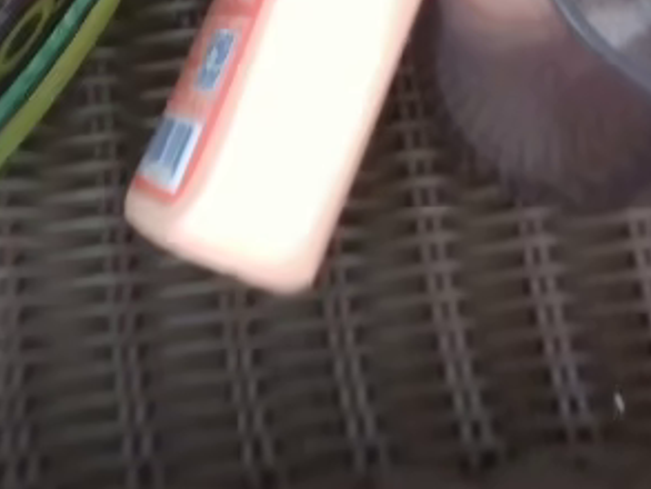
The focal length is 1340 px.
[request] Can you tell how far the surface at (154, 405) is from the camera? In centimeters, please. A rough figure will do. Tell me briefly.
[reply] From the viewpoint of this photo, the surface at (154, 405) is 24 cm away.
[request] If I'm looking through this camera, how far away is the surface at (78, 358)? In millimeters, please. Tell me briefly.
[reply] The surface at (78, 358) has a depth from the camera of 240 mm.
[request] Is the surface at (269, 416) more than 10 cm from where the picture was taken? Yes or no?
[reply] yes
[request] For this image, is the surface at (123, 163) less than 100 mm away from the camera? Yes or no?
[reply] no
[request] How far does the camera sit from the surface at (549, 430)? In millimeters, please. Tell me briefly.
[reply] The range from the camera to the surface at (549, 430) is 248 mm.
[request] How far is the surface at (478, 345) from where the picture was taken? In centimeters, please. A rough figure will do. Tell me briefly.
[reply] From where the picture was taken, the surface at (478, 345) is about 25 cm away.
